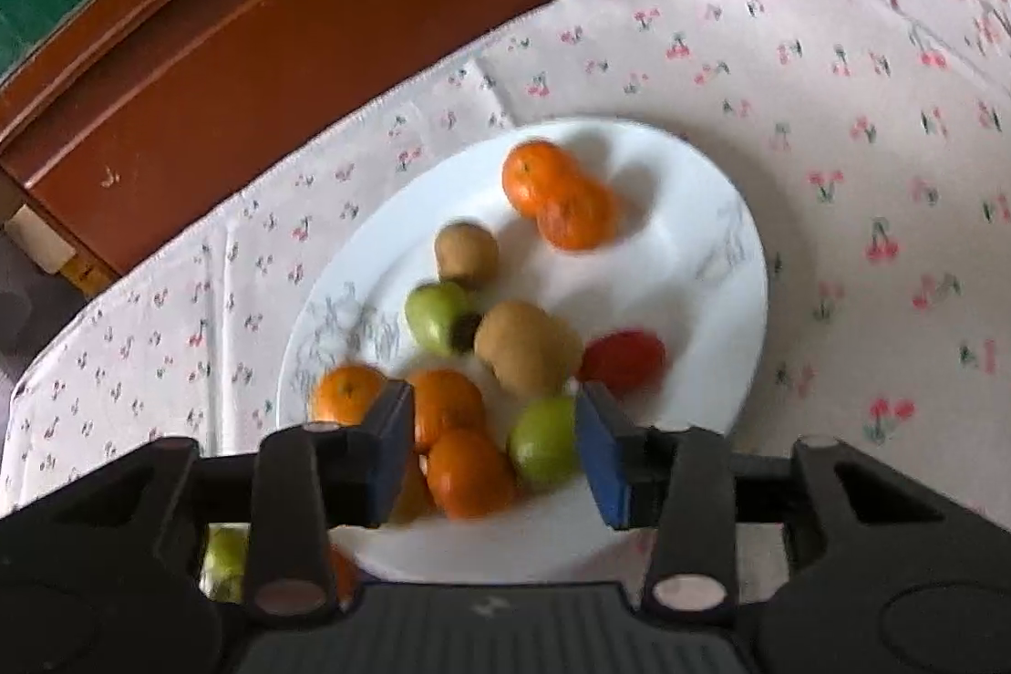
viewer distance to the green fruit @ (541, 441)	0.199 metres
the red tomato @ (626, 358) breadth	0.020 metres
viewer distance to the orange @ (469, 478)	0.199 metres
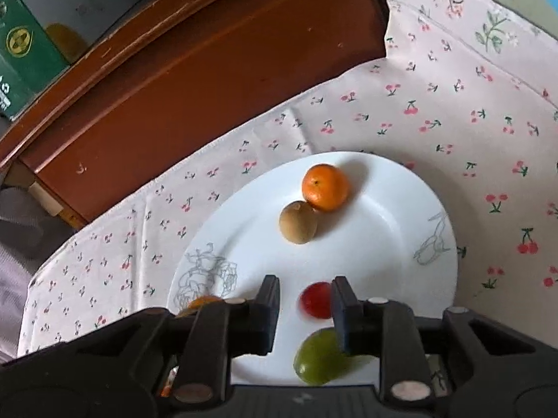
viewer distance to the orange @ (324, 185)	0.248 metres
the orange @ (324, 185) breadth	0.033 metres
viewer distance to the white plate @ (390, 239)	0.226 metres
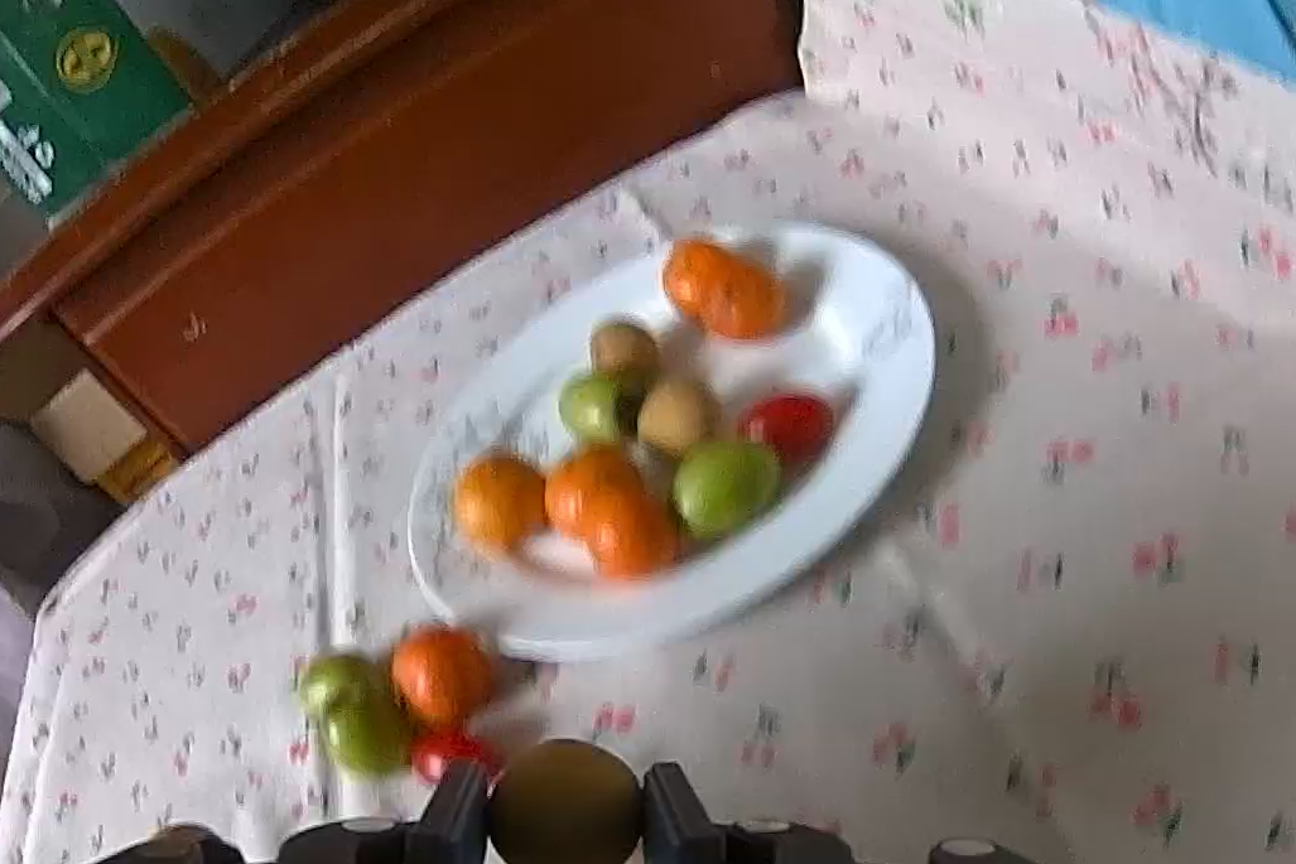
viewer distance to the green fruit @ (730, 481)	0.271 metres
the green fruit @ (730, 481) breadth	0.031 metres
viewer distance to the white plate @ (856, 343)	0.306 metres
